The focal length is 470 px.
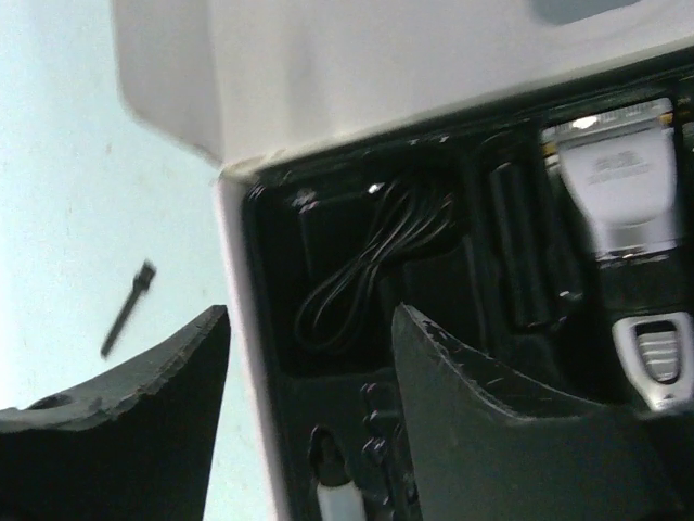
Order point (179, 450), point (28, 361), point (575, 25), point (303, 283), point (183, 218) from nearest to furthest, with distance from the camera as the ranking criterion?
point (179, 450) < point (575, 25) < point (303, 283) < point (183, 218) < point (28, 361)

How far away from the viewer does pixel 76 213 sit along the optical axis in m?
0.331

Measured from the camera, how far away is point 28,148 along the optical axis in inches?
13.57

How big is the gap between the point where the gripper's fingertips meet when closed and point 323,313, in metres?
0.091

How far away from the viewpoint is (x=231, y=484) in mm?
296

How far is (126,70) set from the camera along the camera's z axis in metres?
0.177

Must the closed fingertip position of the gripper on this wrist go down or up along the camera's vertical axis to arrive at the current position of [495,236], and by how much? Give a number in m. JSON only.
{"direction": "up", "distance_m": 0.028}

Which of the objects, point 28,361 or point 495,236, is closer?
point 495,236

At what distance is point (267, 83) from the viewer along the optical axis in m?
0.215

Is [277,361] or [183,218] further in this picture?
[183,218]

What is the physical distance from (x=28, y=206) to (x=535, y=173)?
360 millimetres

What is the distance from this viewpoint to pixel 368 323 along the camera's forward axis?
23.4cm

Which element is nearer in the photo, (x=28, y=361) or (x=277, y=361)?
(x=277, y=361)

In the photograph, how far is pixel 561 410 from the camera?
0.241ft

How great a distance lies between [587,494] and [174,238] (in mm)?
294

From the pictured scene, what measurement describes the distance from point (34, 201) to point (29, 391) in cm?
15.2

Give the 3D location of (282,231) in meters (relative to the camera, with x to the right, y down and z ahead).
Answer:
(-0.034, -0.015, 0.244)

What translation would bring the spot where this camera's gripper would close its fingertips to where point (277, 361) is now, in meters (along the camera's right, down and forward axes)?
(-0.022, 0.031, 0.073)

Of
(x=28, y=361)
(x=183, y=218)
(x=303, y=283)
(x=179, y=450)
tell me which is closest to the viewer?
(x=179, y=450)

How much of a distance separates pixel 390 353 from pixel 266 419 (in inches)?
2.65

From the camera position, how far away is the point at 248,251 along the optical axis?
0.224 meters

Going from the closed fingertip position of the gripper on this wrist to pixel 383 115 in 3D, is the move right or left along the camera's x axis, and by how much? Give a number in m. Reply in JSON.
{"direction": "right", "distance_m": 0.026}

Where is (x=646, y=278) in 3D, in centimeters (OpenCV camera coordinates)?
(11.0, 0.7, 17.9)

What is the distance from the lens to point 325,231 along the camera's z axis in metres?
0.257

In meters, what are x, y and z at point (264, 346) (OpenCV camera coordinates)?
(-0.041, 0.042, 0.223)

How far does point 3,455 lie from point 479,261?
18.1cm

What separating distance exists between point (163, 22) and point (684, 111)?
0.211 metres
